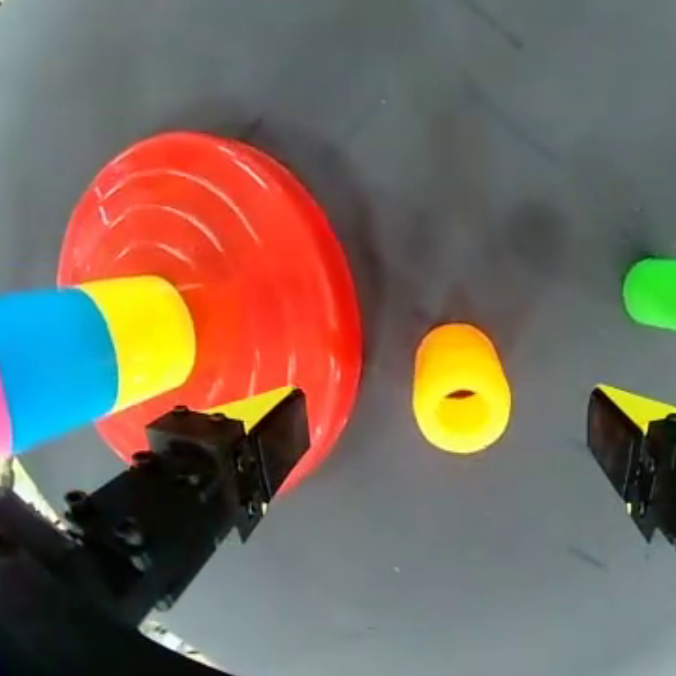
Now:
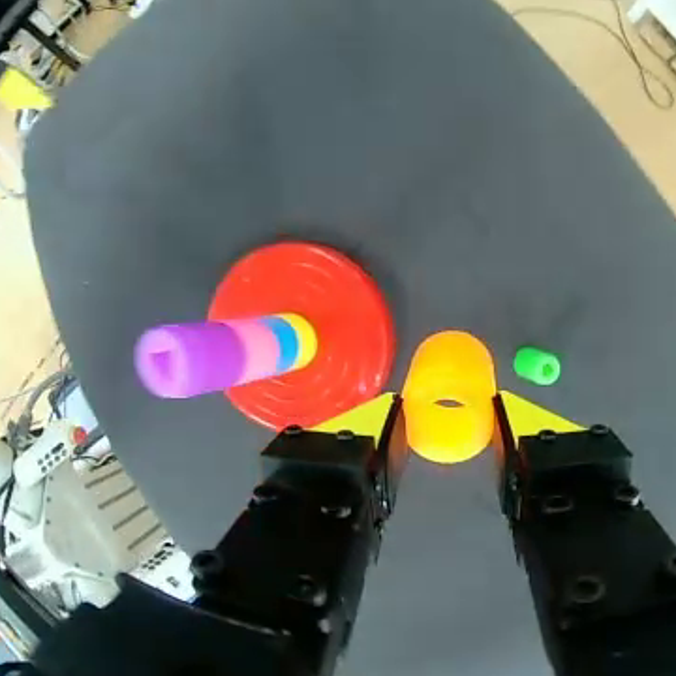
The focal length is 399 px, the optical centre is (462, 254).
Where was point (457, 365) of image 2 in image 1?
moved
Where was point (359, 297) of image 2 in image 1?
[264, 206]
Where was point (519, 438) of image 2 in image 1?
on the gripper
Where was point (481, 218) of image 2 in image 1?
[502, 18]
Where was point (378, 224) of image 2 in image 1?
[300, 65]
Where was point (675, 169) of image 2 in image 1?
out of view
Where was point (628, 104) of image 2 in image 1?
out of view
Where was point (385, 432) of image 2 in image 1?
on the gripper
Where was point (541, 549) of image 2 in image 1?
on the gripper
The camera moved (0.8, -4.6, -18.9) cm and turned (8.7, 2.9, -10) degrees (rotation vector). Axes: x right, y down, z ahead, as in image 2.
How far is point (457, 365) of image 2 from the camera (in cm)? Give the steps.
Same point in image 1: it moved, so can't triangulate
Depth ≈ 12.9 cm
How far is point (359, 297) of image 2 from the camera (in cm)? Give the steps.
Same point in image 1: (264, 206)
Lens distortion: too large to triangulate
Depth ≈ 31.8 cm
